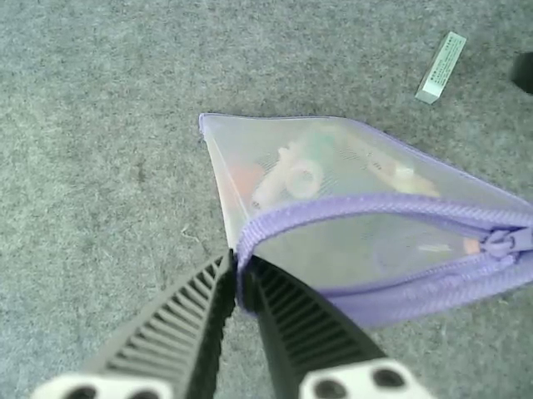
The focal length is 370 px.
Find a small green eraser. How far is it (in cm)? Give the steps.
Location: (434, 82)
Endpoints: (431, 63), (450, 73)
Size in the image = √((450 - 431)² + (73 - 63)²) = 21 px
Real size ≈ 1.9 cm
Depth = focal length · real size / size in the image = 370 · 1.9 / 21 = 33.5 cm
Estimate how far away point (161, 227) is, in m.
0.303
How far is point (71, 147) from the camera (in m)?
0.309
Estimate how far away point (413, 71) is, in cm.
33.3
